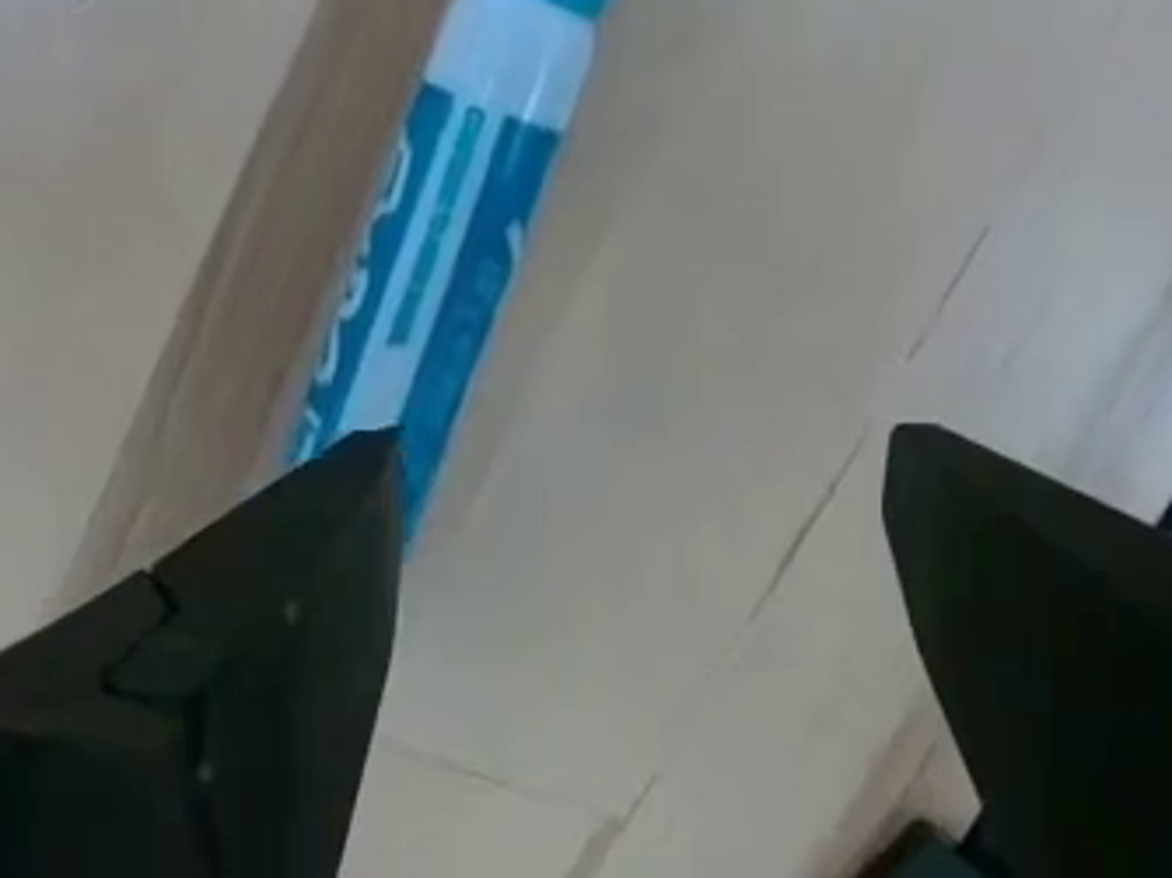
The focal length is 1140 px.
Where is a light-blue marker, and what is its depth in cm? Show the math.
Location: (474, 173)
Edge pixels: (416, 100), (558, 150)
Apparent size = √((558 − 416)² + (150 − 100)²) = 151 px
Real size ≈ 1.7 cm
Distance = focal length × real size / apparent size = 1140 × 1.7 / 151 = 12.8 cm
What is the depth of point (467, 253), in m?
0.129
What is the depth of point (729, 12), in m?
0.139
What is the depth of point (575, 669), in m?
0.160
